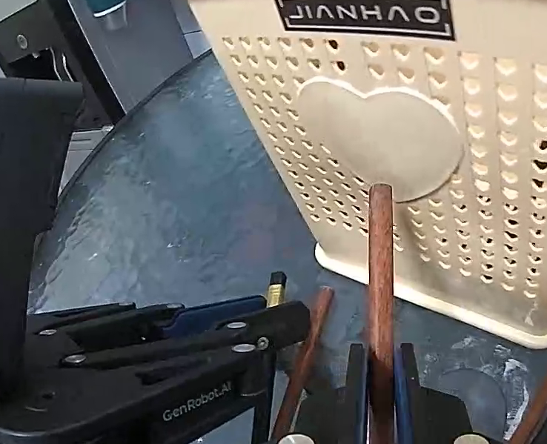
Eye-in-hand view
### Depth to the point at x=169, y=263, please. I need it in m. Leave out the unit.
0.293

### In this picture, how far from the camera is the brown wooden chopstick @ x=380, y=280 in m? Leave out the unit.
0.125

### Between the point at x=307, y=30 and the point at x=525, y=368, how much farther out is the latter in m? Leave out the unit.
0.042

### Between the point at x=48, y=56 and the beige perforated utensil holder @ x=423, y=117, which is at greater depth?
point at x=48, y=56

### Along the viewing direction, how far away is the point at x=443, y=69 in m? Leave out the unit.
0.101

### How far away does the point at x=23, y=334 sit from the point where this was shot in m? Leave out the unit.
0.101

